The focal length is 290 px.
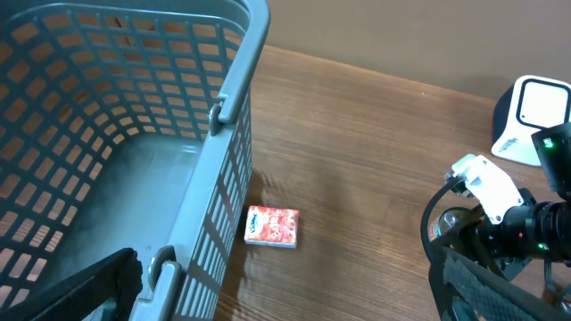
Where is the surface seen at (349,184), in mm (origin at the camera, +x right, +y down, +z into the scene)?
(103, 37, 474)

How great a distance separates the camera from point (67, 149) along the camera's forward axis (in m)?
0.38

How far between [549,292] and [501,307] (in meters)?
0.46

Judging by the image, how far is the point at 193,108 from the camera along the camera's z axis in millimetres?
407

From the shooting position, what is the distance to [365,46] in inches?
23.40

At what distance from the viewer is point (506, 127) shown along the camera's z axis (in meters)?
0.46

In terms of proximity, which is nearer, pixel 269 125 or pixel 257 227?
pixel 257 227

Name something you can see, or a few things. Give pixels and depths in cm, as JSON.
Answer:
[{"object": "small red box", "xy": [271, 226], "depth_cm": 40.8}]

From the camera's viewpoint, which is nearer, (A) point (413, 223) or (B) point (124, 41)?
(B) point (124, 41)

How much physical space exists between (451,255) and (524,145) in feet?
1.65

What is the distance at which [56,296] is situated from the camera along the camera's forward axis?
0.209 ft

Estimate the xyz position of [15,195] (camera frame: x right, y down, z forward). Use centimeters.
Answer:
(-30.3, 3.9, 32.1)

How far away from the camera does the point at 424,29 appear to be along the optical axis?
526 millimetres

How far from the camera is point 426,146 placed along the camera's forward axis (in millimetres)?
510

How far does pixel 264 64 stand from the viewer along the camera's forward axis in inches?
24.84

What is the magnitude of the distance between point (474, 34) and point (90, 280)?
62.7 centimetres

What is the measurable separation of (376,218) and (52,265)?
0.45m

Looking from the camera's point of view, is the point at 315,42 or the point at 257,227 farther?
the point at 315,42
